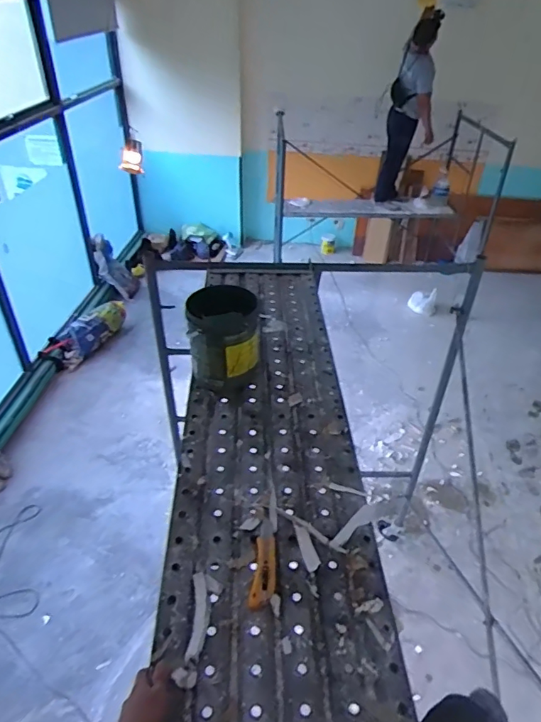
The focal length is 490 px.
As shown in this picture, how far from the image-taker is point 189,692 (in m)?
0.70

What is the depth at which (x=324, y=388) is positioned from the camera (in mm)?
1209

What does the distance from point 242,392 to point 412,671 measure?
1.88 m

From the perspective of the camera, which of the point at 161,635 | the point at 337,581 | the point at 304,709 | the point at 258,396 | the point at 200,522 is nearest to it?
the point at 304,709

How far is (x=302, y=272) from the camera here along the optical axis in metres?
1.72

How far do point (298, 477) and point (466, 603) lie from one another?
2.06m

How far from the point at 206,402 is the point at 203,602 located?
46.2 cm

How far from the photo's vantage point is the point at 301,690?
0.70m

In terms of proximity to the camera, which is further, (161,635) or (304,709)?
(161,635)

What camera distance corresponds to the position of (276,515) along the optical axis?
3.013 ft

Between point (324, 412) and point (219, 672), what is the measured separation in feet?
1.87

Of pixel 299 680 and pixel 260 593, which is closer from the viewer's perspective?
pixel 299 680

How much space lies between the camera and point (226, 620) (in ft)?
2.54

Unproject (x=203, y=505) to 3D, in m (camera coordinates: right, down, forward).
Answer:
(-0.128, 0.275, 0.938)

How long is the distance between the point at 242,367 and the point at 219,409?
11.4 centimetres

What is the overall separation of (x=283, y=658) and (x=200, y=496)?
32.3cm

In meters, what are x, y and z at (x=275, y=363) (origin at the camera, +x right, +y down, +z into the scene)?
(0.012, 0.005, 1.286)

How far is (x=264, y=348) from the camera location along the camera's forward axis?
4.390ft

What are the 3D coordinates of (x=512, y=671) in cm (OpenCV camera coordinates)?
(108.7, 138.9, 221.8)

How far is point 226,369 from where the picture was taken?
114.6cm

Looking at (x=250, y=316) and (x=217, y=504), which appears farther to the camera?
(x=250, y=316)

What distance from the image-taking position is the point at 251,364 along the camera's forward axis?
1187mm

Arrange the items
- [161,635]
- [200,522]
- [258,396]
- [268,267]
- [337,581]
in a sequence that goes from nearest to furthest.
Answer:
[161,635] < [337,581] < [200,522] < [258,396] < [268,267]
